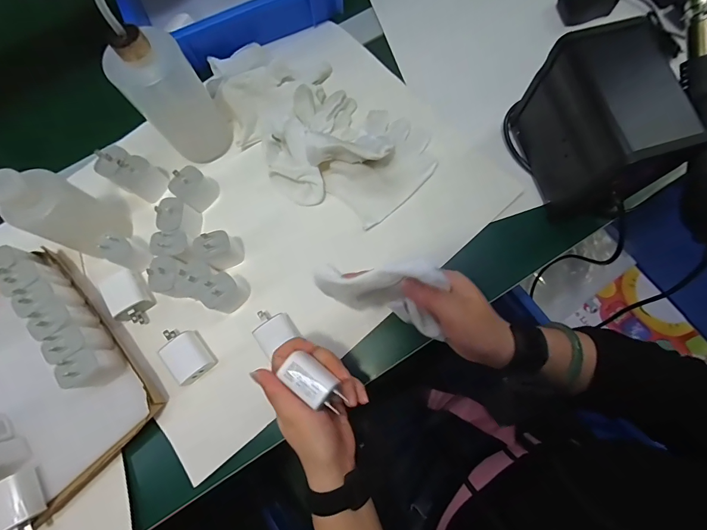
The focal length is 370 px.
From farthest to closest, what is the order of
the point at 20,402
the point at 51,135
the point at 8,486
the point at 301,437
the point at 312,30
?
the point at 51,135
the point at 312,30
the point at 20,402
the point at 8,486
the point at 301,437

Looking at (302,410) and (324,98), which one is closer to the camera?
(302,410)

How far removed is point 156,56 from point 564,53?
1.332 feet

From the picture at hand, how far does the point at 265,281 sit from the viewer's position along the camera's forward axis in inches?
19.26

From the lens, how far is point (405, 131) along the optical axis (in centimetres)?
48.0

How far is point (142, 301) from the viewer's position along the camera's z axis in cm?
44.1

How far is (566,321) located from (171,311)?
2.550ft

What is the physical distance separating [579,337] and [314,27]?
1.788ft

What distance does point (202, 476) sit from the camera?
0.395 meters

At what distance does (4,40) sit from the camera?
682 millimetres

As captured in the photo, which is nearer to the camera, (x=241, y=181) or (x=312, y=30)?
(x=241, y=181)

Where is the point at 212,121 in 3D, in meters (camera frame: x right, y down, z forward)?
(-0.177, -0.181, 0.475)

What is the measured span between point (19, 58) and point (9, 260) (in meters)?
0.487

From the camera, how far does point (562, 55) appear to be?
0.361 metres

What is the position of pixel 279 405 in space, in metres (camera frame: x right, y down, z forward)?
(-0.063, 0.121, 0.315)

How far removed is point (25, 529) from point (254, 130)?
49.5 cm

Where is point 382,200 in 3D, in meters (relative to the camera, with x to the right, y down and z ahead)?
(0.038, -0.082, 0.468)

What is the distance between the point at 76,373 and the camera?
0.375 m

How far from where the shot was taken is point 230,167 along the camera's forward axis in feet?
1.614

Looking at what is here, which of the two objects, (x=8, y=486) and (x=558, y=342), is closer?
(x=558, y=342)

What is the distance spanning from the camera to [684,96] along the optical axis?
0.333m

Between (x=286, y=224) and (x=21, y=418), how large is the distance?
0.361 metres

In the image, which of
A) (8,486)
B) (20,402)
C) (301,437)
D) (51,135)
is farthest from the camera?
(51,135)
